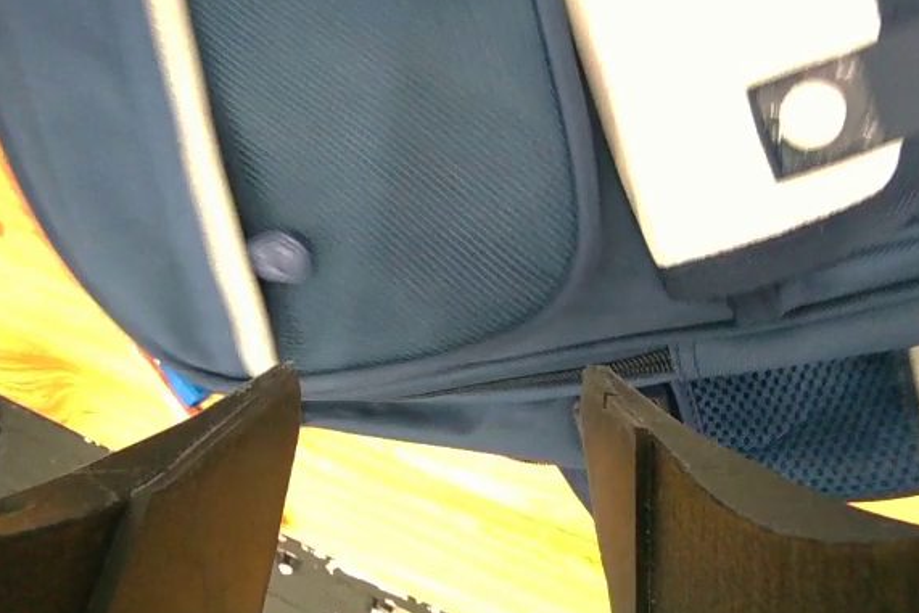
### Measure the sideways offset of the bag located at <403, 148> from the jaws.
11 millimeters to the left

